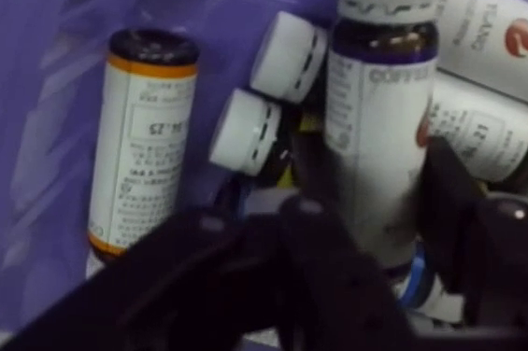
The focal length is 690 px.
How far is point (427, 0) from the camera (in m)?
0.143
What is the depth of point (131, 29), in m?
0.187
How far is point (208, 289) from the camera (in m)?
0.114
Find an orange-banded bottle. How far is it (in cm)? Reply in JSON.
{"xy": [144, 146], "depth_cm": 17.7}
